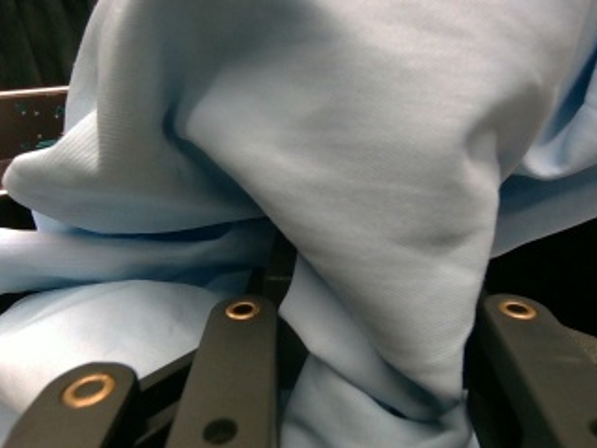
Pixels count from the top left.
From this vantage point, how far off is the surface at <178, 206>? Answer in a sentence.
The camera is 90 mm from the surface at <178, 206>.
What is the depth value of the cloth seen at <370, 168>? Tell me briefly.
63 mm, roughly.
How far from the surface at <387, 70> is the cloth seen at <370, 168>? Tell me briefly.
Around 15 mm, point to point.
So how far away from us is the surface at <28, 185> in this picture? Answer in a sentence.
The camera is 92 mm from the surface at <28, 185>.
